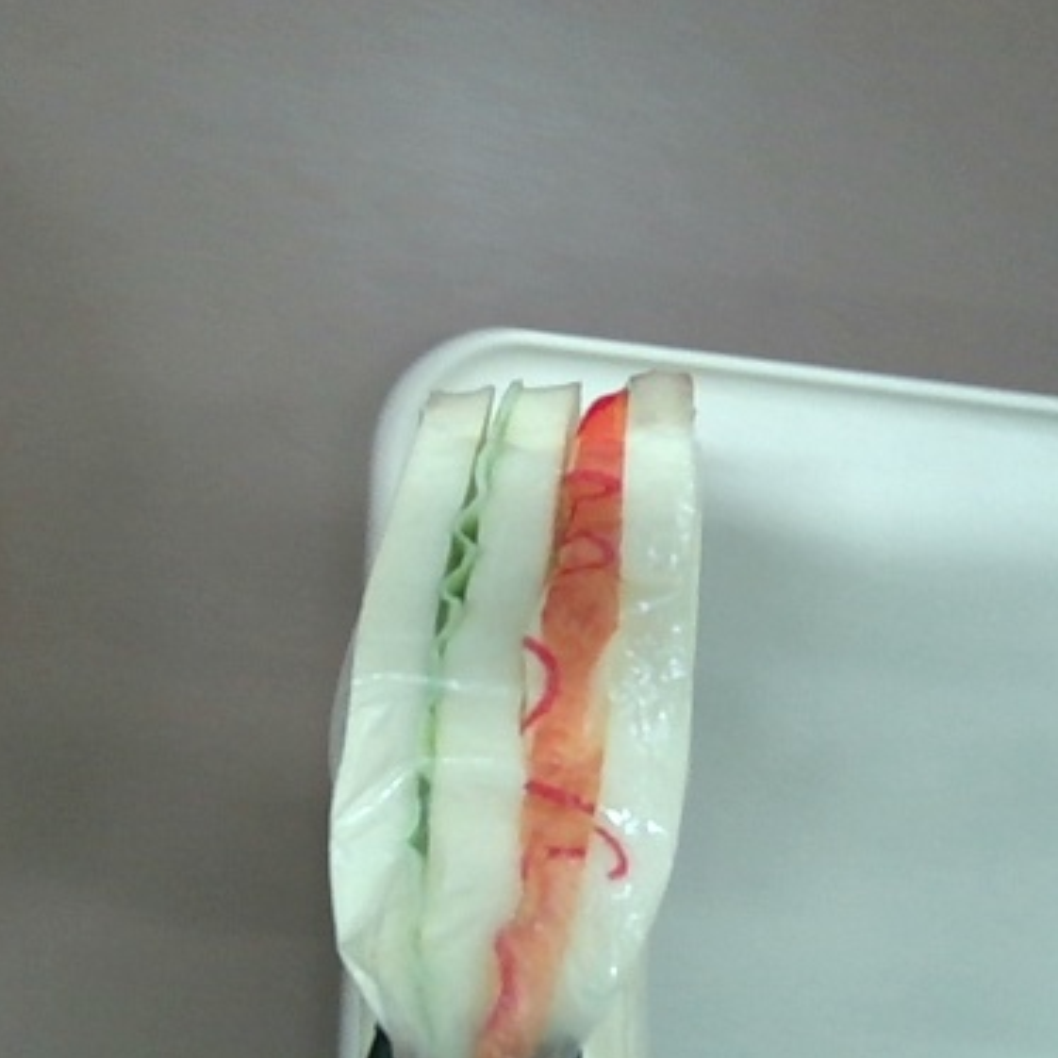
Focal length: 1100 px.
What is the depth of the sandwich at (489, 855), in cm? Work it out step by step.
Actual span ~ 4.1 cm
Edges: (330, 839), (668, 873)
Span in pixels = sqrt((668 - 330)**2 + (873 - 839)**2) = 340 px
Depth = focal length * actual span / span in pixels = 1100 * 4.1 / 340 = 13.3 cm
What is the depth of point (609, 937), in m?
0.13
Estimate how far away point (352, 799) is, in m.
0.13
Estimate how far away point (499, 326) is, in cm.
27.6
